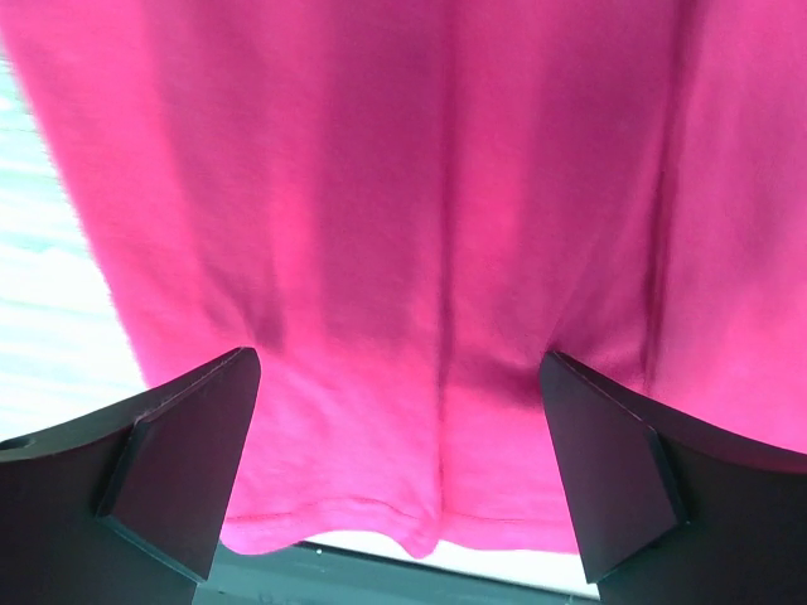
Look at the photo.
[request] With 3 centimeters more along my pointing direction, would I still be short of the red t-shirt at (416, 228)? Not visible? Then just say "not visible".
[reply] No
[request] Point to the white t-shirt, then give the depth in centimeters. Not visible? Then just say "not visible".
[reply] not visible
